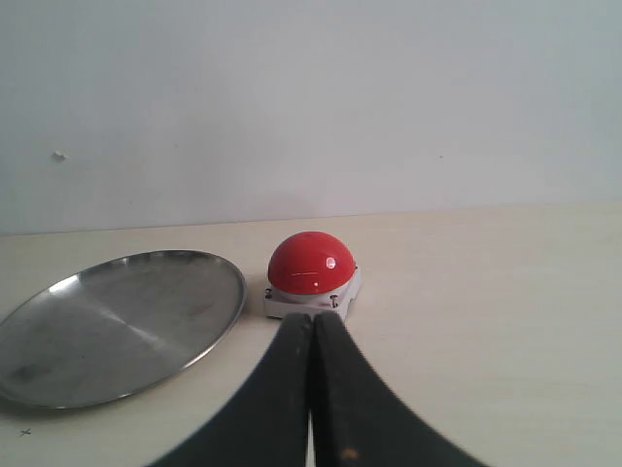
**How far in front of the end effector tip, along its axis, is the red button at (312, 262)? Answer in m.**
Roughly 0.318 m.

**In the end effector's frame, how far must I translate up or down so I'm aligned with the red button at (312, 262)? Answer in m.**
0.134 m down.

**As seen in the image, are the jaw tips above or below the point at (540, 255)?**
Below.

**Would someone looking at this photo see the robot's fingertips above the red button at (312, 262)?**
No.

